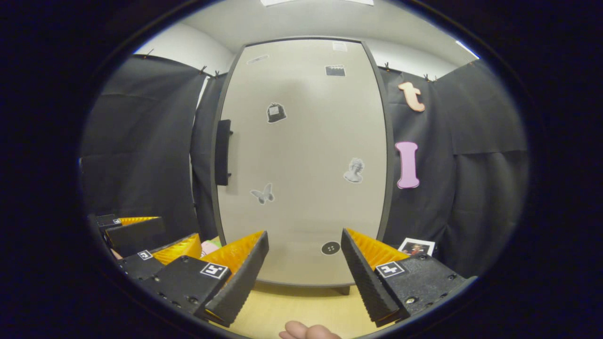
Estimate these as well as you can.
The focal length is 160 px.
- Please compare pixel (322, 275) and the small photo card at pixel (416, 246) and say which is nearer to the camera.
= pixel (322, 275)
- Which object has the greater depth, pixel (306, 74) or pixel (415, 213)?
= pixel (415, 213)
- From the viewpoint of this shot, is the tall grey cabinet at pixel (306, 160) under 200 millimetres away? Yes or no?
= No
